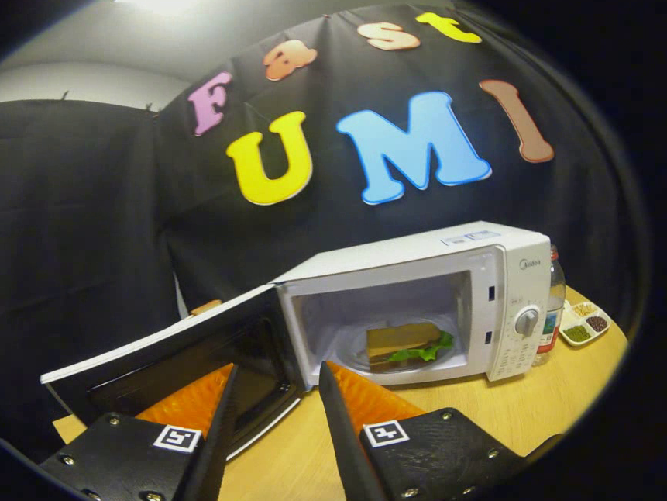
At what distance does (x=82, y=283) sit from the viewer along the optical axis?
1.847ft

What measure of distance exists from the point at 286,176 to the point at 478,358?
27.38 inches

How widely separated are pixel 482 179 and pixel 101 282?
4.149 feet

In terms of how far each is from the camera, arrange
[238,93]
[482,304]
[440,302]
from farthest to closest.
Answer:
1. [238,93]
2. [440,302]
3. [482,304]

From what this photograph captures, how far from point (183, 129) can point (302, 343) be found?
3.605 feet

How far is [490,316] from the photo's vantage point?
28.1 cm

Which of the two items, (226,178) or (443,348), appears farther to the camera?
(226,178)

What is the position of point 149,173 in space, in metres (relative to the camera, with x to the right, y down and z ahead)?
(-0.820, -0.436, 0.897)

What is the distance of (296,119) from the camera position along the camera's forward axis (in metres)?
0.683

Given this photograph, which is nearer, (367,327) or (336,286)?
(336,286)

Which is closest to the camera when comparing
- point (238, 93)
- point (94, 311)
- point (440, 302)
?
point (440, 302)

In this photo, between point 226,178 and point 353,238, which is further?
point 226,178

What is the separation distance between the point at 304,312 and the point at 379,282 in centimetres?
14.5

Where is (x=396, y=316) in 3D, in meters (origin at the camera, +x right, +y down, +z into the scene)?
(0.150, 0.167, 0.557)

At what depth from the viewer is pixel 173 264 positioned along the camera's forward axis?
930 millimetres

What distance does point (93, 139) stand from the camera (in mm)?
633

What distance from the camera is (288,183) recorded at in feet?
2.360

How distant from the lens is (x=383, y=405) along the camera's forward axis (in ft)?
0.295

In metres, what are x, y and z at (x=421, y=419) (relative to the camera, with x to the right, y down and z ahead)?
(0.037, 0.068, 0.069)

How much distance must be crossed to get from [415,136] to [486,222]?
0.295 m

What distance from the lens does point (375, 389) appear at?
0.348 feet

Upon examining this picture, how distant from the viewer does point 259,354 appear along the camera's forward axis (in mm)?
306

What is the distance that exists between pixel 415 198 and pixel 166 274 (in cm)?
99.0
